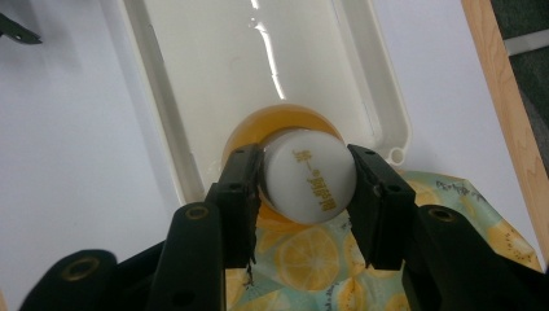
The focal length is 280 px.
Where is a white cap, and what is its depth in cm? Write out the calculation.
Location: (310, 171)
Edges: (263, 173), (356, 181)
Span in pixels = √((356 − 263)² + (181 − 173)²) = 93 px
Actual span ≈ 3.0 cm
Distance from the camera = focal length × actual span / span in pixels = 280 × 3.0 / 93 = 9.0 cm
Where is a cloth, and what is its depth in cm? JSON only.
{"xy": [311, 275], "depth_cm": 17.6}
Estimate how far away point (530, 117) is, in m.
1.111
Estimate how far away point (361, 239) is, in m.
0.086
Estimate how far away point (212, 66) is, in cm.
24.8
